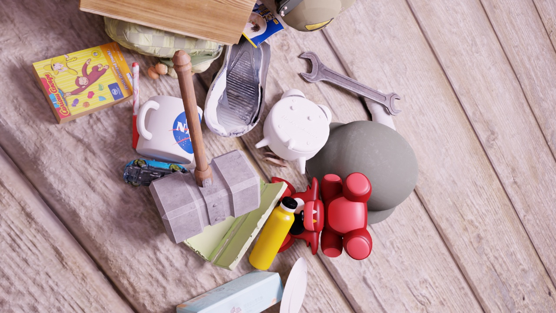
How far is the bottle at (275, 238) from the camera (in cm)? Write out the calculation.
Edges: (292, 198), (256, 269)
True size across the line of sight ≈ 14.5 cm
Size in the image = sqrt((292 - 256)^2 + (269 - 198)^2) = 80 px
Focal length ≈ 400 px
Distance = focal length * true size / size in the image = 400 * 14.5 / 80 = 72.5 cm
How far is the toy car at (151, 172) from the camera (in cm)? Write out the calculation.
Edges: (127, 163), (186, 172)
True size across the line of sight ≈ 10.0 cm
Size in the image = sqrt((186 - 127)^2 + (172 - 163)^2) = 60 px
Distance = focal length * true size / size in the image = 400 * 10.0 / 60 = 66.7 cm
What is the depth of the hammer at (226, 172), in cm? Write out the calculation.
Edges: (175, 52), (246, 214)
True size across the line of sight ≈ 25.2 cm
Size in the image = sqrt((246 - 175)^2 + (214 - 52)^2) = 177 px
Distance = focal length * true size / size in the image = 400 * 25.2 / 177 = 56.9 cm
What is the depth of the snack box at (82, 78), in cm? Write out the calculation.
Edges: (44, 95), (128, 65)
True size across the line of sight ≈ 14.1 cm
Size in the image = sqrt((128 - 44)^2 + (95 - 65)^2) = 89 px
Distance = focal length * true size / size in the image = 400 * 14.1 / 89 = 63.4 cm
